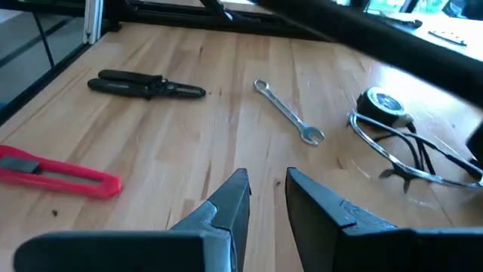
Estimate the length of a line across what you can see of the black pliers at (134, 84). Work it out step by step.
Actual size ≈ 16.2 cm
Edges: (91, 80), (205, 93)
Size in the image = sqrt((205 - 91)^2 + (93 - 80)^2) = 115 px
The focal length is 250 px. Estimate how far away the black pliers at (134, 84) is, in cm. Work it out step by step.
Distance = focal length * actual size / size in the image = 250 * 16.2 / 115 = 35.2 cm
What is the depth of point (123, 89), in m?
0.333
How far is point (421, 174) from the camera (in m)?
0.227
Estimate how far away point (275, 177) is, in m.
0.262
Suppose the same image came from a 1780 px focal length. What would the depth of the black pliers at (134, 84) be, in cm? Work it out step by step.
Distance = focal length * actual size / size in the image = 1780 * 16.2 / 115 = 250.7 cm
